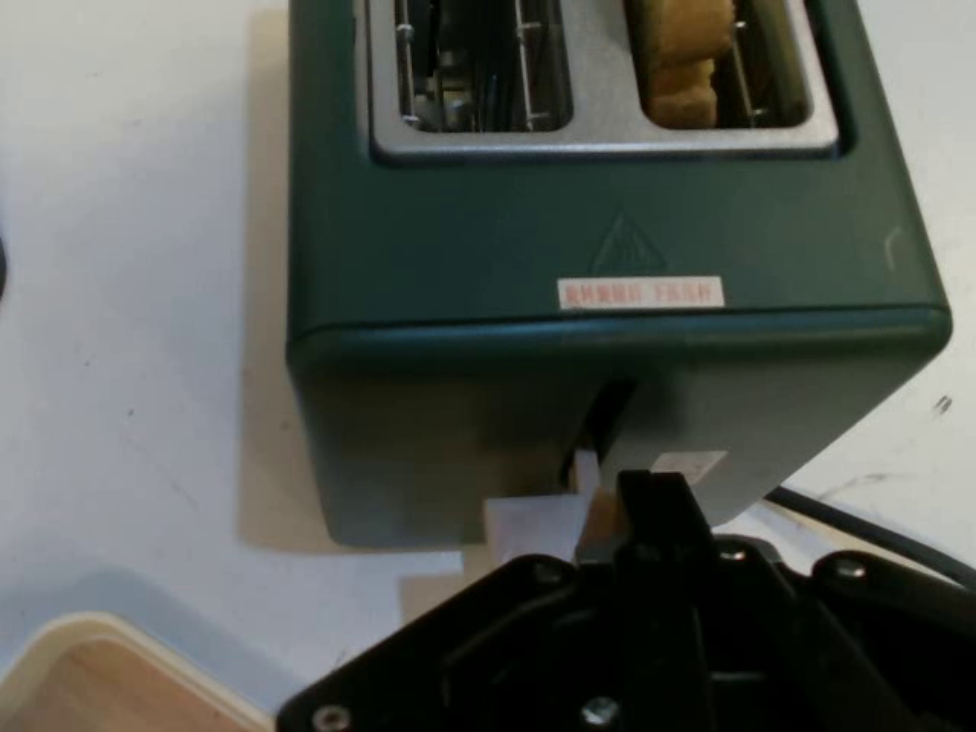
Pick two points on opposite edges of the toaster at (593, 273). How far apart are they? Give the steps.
Actual size ≈ 12.3 cm
Opposite edges: (290, 273), (938, 273)
Size in pixels = 938 − 290 = 648 px
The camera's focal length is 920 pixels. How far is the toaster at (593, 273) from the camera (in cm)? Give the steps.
Distance from the camera = focal length × actual size / size in pixels = 920 × 12.3 / 648 = 17.5 cm
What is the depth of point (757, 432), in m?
0.211
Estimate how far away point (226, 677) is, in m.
0.288
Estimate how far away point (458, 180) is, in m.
0.174
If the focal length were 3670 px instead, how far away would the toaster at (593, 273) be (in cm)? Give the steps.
Distance from the camera = focal length × actual size / size in pixels = 3670 × 12.3 / 648 = 69.7 cm
